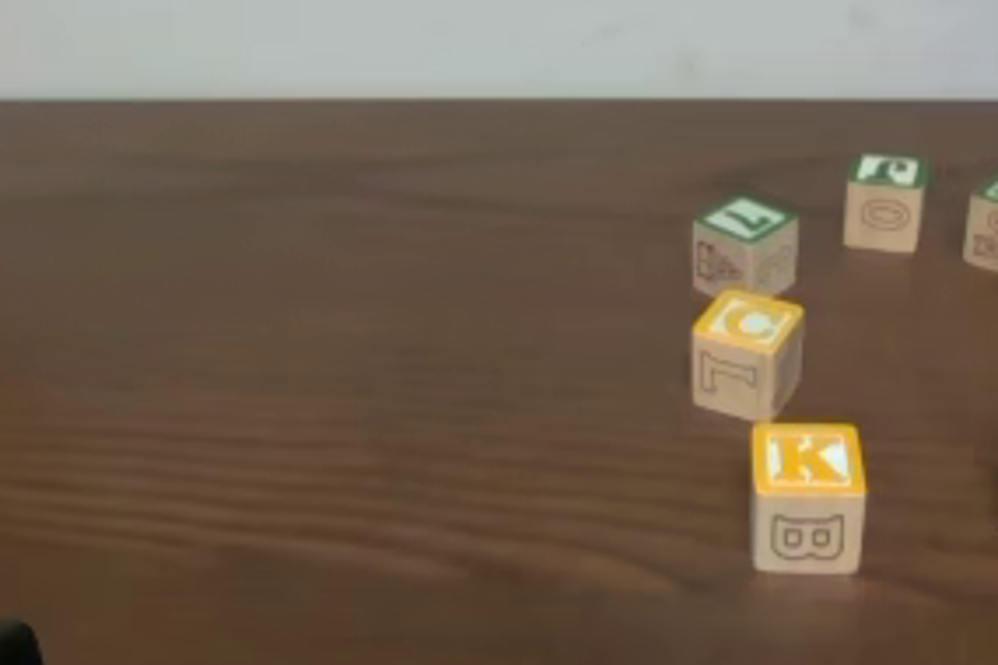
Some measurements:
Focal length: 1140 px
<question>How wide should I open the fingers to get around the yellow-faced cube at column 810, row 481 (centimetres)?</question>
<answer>3.0</answer>
